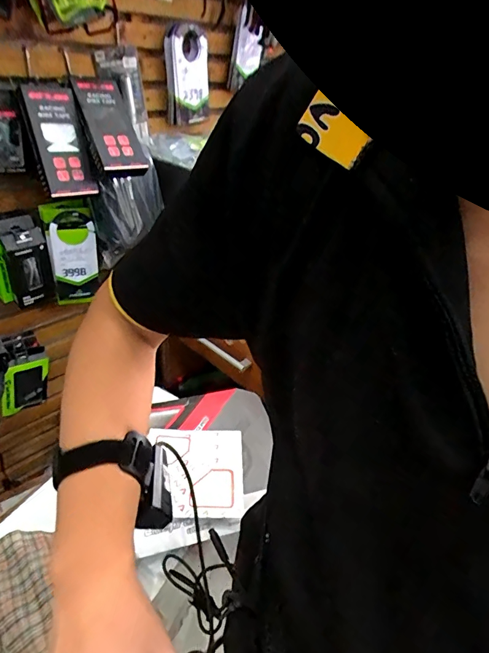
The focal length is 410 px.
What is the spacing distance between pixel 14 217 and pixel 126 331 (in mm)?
592

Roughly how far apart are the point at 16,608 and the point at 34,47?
92.9 centimetres

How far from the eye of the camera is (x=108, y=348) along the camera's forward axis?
370 millimetres

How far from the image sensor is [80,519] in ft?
0.964

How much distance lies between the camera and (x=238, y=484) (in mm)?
680

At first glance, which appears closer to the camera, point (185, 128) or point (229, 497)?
point (229, 497)

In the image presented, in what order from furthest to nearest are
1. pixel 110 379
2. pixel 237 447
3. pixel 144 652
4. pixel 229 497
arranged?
pixel 237 447
pixel 229 497
pixel 110 379
pixel 144 652

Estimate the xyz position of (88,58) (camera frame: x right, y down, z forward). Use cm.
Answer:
(-33.2, -57.1, 86.4)

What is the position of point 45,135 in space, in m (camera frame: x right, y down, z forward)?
(-0.381, -0.366, 0.777)

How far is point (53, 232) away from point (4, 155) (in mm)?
164

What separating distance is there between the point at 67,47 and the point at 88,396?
0.823m

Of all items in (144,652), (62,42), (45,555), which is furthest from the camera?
(62,42)

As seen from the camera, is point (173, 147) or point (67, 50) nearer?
point (67, 50)

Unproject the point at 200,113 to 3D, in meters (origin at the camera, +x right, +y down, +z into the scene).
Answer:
(-0.116, -0.561, 1.068)

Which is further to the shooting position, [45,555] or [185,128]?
[185,128]

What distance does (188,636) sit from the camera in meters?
0.876

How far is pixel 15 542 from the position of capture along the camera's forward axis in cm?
51.9

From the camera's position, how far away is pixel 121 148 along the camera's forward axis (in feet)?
2.669

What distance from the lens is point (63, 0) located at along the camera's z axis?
67.0 centimetres

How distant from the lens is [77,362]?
352 mm

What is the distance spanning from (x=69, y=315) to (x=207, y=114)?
2.148 feet

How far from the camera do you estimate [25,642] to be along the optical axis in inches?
17.11
